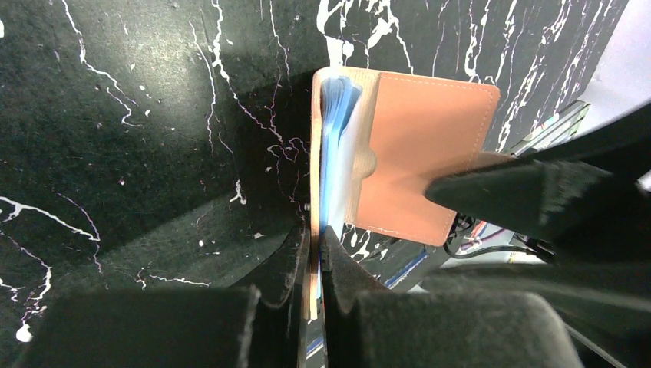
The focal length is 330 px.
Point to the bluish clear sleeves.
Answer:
(338,130)

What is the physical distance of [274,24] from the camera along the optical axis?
0.449 feet

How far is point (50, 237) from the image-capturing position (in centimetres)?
12.0

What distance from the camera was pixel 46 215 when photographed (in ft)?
0.380

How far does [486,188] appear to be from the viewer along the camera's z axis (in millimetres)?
169

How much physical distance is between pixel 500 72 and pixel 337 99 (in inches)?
9.02

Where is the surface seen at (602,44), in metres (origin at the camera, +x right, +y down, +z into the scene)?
(0.404, -0.204, 0.469)

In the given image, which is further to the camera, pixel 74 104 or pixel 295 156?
pixel 295 156

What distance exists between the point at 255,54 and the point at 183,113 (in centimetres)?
3.8

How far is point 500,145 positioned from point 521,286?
0.314 metres

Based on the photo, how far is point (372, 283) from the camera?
83 millimetres

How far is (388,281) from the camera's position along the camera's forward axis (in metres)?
0.367

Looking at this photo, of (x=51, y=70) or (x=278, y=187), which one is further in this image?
(x=278, y=187)

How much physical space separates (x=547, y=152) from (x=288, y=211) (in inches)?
5.40

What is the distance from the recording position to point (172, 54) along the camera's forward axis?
0.117m

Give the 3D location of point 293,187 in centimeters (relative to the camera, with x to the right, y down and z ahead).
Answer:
(-1.5, 0.0, 19.2)

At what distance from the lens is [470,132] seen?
0.169 m

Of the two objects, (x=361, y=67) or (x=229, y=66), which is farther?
(x=361, y=67)
